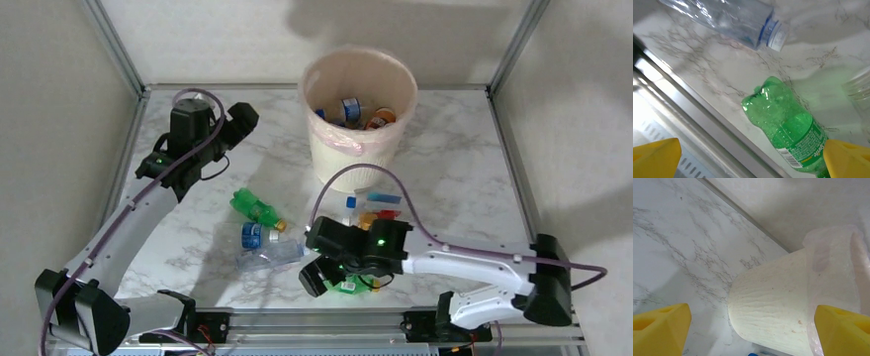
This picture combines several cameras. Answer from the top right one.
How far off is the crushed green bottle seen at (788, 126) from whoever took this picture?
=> That's 16.0 cm.
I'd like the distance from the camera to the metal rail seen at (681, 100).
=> Depth: 24.1 cm.
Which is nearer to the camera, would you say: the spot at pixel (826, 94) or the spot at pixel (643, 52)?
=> Should be the spot at pixel (826, 94).
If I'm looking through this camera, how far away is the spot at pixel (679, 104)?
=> 24.2 cm from the camera.
